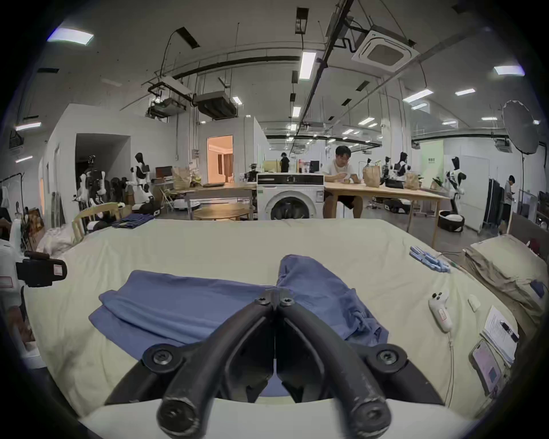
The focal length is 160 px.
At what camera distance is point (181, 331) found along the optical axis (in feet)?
0.793

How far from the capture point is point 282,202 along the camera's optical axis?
1418 mm

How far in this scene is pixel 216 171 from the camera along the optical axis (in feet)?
21.763

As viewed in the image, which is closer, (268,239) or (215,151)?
(268,239)

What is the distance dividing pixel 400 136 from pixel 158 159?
8860 millimetres

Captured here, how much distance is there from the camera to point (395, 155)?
469.5 cm

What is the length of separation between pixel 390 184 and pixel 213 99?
17.303 ft

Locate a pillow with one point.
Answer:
(510,266)

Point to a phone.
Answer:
[488, 367]

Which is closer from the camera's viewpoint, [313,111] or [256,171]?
[256,171]

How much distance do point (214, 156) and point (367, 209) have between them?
620.8 cm

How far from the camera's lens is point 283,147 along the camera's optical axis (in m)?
7.613

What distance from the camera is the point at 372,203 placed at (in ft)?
13.865

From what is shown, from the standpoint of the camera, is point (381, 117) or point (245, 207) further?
point (381, 117)

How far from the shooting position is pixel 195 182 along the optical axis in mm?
1681

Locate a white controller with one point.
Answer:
(439,311)

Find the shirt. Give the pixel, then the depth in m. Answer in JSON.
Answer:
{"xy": [193, 306], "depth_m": 0.314}

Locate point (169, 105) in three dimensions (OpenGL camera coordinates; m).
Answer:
(-3.416, 3.753, -3.714)

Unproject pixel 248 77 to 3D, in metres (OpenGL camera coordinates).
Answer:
(-1.041, 5.725, -4.872)

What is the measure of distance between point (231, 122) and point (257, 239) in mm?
6391

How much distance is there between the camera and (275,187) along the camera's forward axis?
135.2 centimetres
